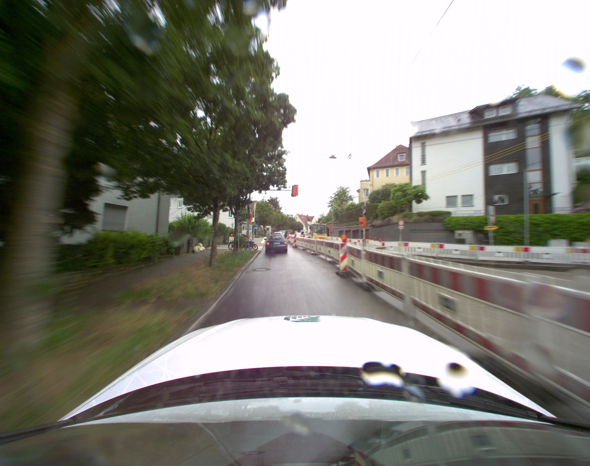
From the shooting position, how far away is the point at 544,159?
16.7 metres

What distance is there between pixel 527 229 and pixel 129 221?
80.1ft

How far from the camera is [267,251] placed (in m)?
16.7

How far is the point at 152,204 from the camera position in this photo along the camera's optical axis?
13424mm

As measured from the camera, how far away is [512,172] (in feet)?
58.3

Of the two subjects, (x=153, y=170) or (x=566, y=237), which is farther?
(x=566, y=237)

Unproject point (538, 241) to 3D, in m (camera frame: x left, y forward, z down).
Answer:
(-15.65, 14.43, 0.63)

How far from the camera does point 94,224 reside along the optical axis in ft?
24.5

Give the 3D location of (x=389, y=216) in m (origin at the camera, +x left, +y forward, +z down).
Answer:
(-8.47, 20.66, -1.43)

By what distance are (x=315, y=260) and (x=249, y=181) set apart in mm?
5503

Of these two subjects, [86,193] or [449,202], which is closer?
[86,193]

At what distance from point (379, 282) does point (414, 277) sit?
59.1 inches

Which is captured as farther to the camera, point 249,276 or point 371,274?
point 249,276

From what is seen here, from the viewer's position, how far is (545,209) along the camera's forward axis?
1663cm

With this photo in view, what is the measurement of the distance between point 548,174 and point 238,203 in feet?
75.7

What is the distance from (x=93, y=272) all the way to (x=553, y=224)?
2390 centimetres

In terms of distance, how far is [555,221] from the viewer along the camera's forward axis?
1410 cm

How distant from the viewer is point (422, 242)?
15926 mm

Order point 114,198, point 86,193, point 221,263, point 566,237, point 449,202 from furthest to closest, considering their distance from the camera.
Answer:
point 449,202, point 566,237, point 114,198, point 221,263, point 86,193

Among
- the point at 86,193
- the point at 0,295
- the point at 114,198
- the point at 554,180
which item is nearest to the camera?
the point at 0,295

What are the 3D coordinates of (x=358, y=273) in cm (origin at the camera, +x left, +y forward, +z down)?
(-182, 679, 128)

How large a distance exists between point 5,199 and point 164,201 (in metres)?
7.84

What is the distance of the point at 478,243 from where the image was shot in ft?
52.7
